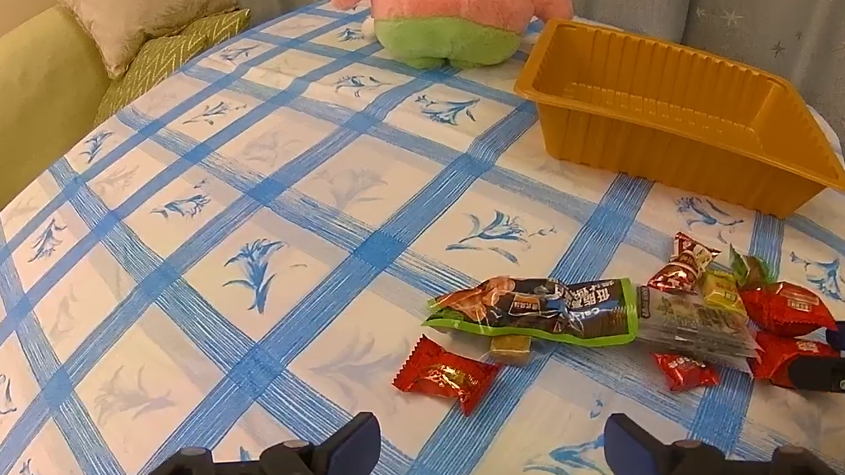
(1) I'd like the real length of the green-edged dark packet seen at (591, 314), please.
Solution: 0.108 m.
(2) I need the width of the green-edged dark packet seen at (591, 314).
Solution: 0.030 m.
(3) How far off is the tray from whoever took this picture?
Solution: 0.284 m.
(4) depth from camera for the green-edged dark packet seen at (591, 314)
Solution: 0.243 m.
